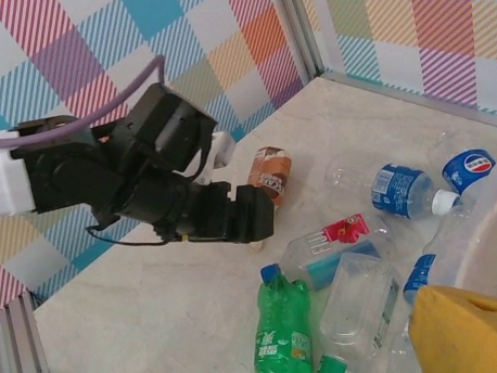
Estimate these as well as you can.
In a mirror-image copy of the picture, is the pale plastic bottle at 361,301 farther left than the green bottle at 284,345?
yes
Using pixel coordinates with the origin at the top-left corner, does the green bottle at 284,345 have a larger x value than the pale plastic bottle at 361,301?
no
